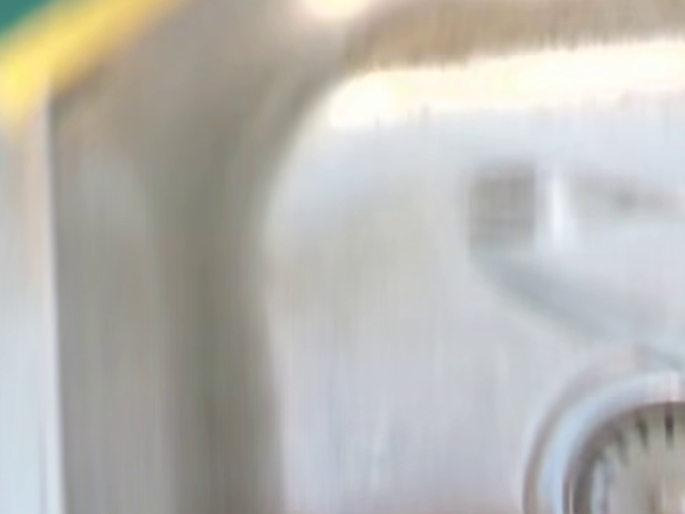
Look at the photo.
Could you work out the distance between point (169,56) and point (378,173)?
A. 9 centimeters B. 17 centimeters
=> A.
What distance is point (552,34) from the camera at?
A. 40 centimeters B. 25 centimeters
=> A.
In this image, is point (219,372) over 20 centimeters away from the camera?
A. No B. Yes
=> B.
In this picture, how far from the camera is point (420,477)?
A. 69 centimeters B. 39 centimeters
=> B.
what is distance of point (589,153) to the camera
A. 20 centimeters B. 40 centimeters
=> B.
